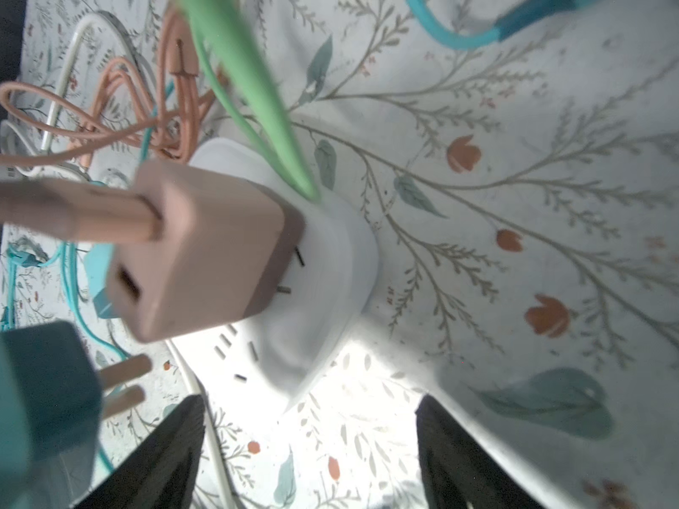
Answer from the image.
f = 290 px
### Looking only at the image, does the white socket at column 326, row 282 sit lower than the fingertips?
No.

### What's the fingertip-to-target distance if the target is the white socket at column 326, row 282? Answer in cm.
My estimate: 4 centimeters.

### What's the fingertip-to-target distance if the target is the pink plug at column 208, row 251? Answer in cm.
My estimate: 6 centimeters.

